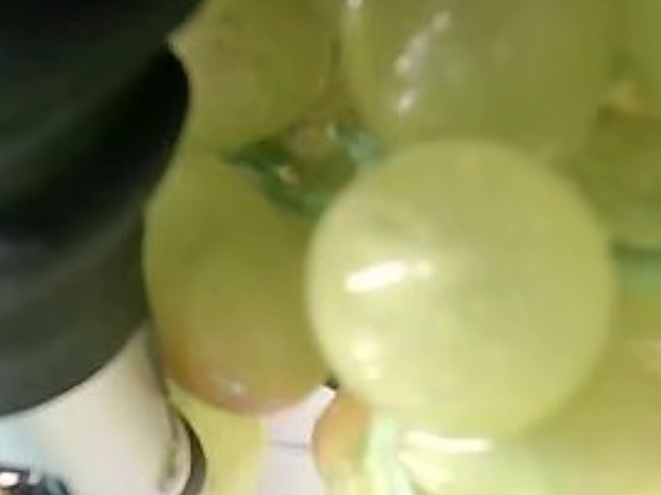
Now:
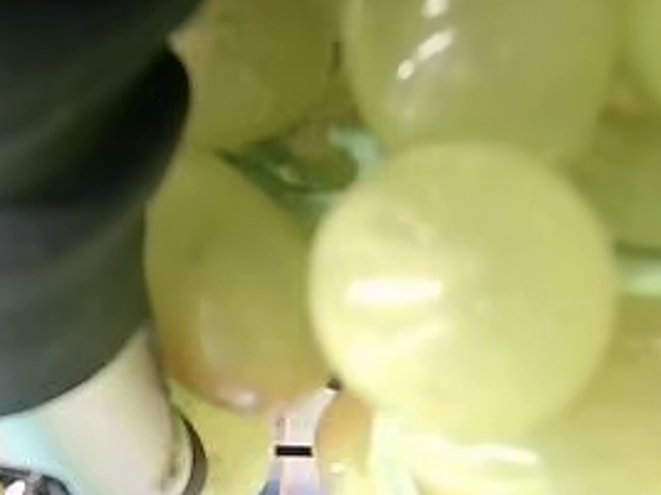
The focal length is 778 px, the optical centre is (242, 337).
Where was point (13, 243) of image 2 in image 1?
on the gripper
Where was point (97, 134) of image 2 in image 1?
on the gripper
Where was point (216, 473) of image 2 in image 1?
on the gripper
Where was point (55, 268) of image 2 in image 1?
on the gripper
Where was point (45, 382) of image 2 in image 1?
on the gripper
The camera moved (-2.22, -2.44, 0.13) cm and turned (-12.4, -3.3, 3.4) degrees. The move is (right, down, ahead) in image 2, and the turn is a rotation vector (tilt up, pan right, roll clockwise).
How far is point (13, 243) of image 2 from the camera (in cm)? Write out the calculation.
In image 1: it moves with the camera, so can't triangulate
Depth ≈ 6.3 cm
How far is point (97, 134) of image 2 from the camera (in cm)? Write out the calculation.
In image 1: it moves with the camera, so can't triangulate
Depth ≈ 6.2 cm
